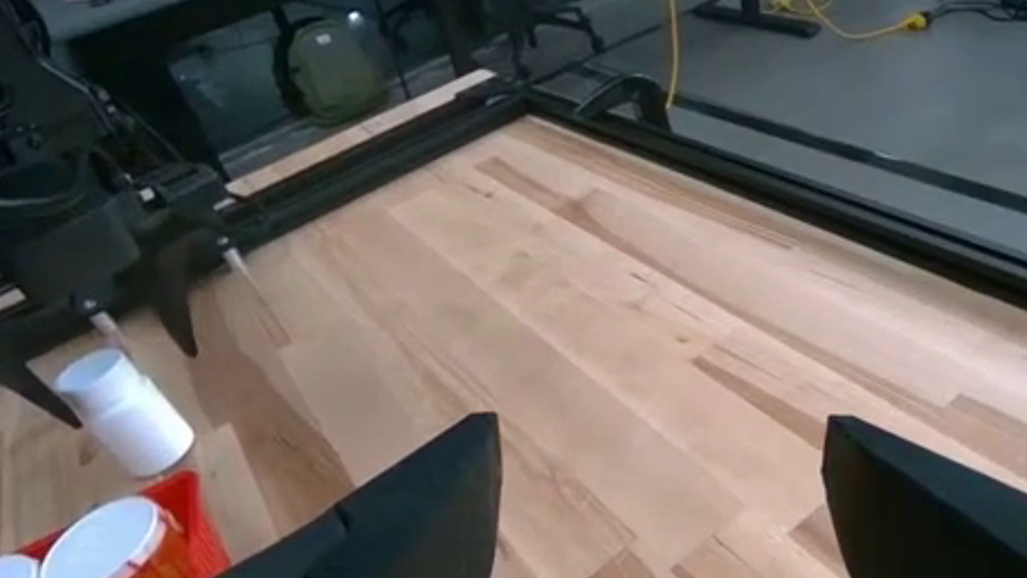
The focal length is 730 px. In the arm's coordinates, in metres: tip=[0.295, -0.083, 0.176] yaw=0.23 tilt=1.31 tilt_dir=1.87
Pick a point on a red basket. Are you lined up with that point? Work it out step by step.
Red basket: at (174, 493)
Where the gripper would land if it went straight down: below the image
Offset right in the image ≈ -0.245 m
Offset up in the image ≈ 0.138 m
Image right, in the arm's axes = (cos(yaw), sin(yaw)) = (cos(0.23), sin(0.23)) = (0.974, 0.228)
Image up, in the arm's axes = (-sin(yaw), cos(yaw)) = (-0.228, 0.974)
Move = offset right * image right + offset up * image up = -0.245 * (0.974, 0.228) + 0.138 * (-0.228, 0.974) = (-0.270, 0.079) m
Target = tip + move = (0.295, -0.083) + (-0.270, 0.079) = (0.025, -0.004) m
Length of the move = sqrt((-0.270)^2 + 0.079^2) = 0.281 m
Lined up (within 0.02 m)? 0.281 >= 0.02, so no
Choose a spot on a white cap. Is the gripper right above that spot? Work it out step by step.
White cap: at (108, 543)
Where the gripper would land if it went straight down: below the image
Offset right in the image ≈ -0.246 m
Offset up in the image ≈ 0.102 m
Image right, in the arm's axes = (cos(yaw), sin(yaw)) = (cos(0.23), sin(0.23)) = (0.974, 0.228)
Image up, in the arm's axes = (-sin(yaw), cos(yaw)) = (-0.228, 0.974)
Move = offset right * image right + offset up * image up = -0.246 * (0.974, 0.228) + 0.102 * (-0.228, 0.974) = (-0.263, 0.043) m
Target = tip + move = (0.295, -0.083) + (-0.263, 0.043) = (0.032, -0.040) m
Length of the move = sqrt((-0.263)^2 + 0.043^2) = 0.266 m
Lined up (within 0.02 m)? 0.266 >= 0.02, so no
